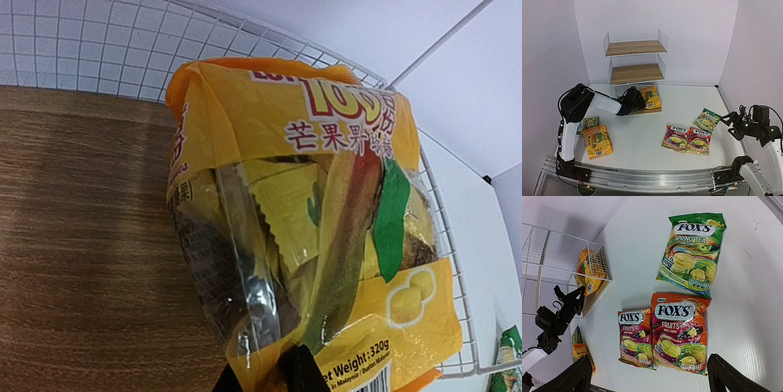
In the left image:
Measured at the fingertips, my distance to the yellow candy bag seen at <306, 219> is 5 centimetres.
